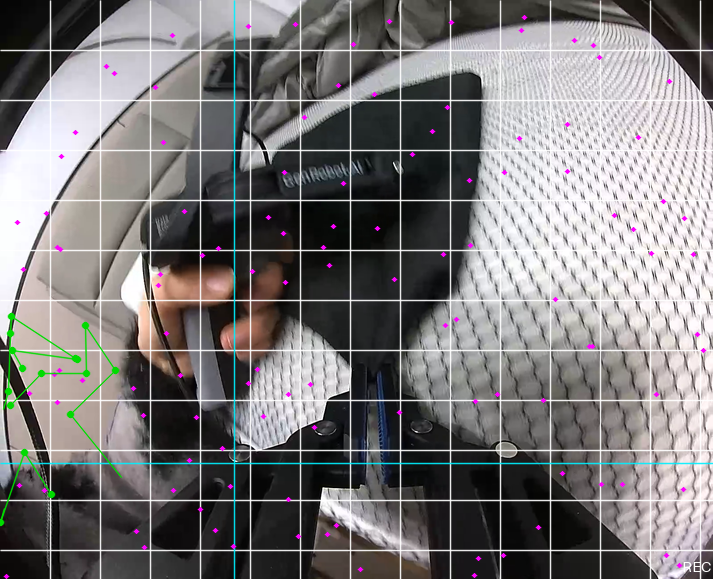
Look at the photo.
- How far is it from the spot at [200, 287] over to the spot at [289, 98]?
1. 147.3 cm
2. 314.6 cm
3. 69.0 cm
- 3
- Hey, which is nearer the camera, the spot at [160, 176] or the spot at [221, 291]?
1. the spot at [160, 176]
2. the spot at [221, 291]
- 2
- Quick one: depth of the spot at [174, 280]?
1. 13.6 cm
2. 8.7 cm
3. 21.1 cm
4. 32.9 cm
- 1
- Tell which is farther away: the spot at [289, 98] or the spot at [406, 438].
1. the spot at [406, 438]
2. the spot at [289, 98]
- 2
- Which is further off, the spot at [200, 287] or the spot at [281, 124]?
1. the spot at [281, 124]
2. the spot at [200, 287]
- 1
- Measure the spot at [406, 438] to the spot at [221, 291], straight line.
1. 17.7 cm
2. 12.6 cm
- 2
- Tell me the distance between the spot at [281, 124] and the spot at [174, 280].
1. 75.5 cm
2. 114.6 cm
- 1
